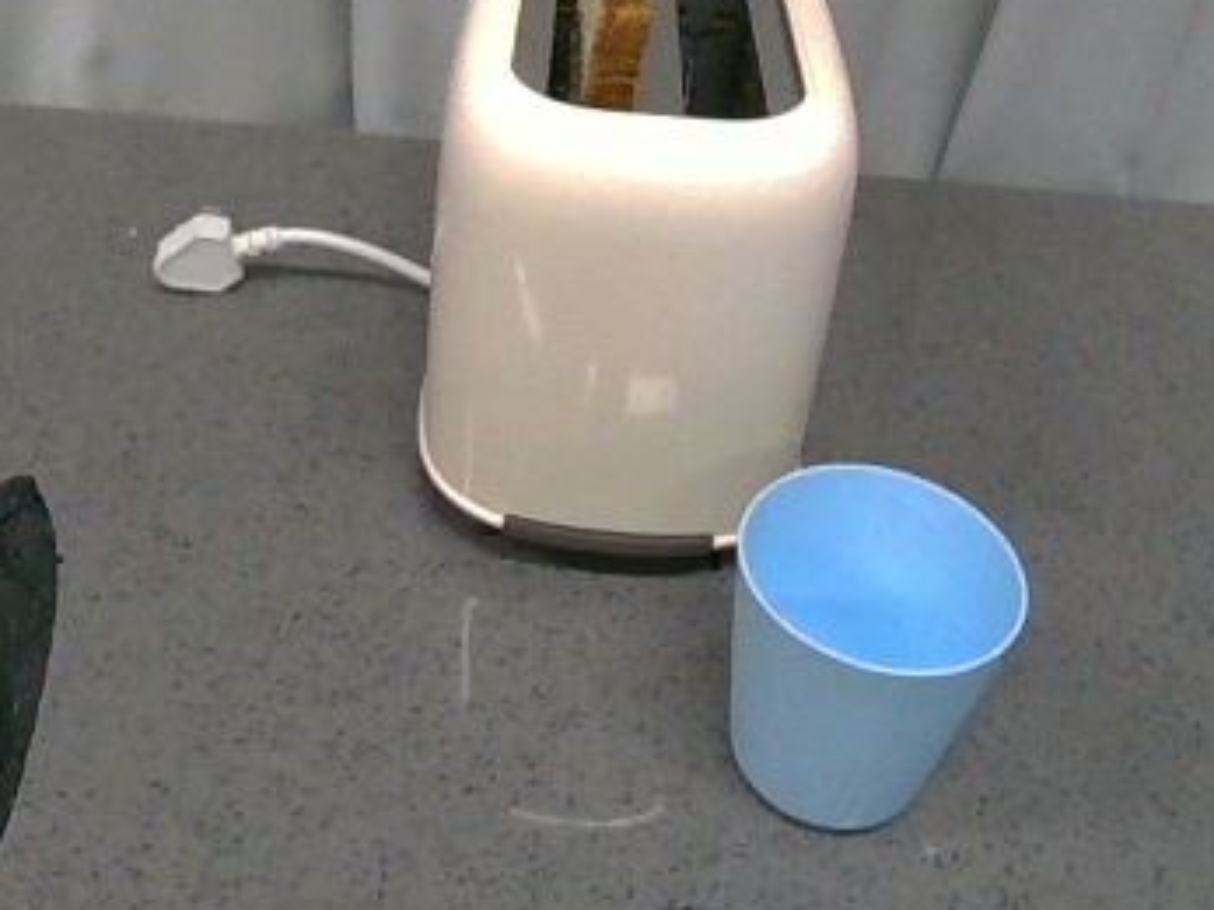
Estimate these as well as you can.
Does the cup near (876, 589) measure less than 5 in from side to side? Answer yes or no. yes
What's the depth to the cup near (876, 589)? about 42.7 cm
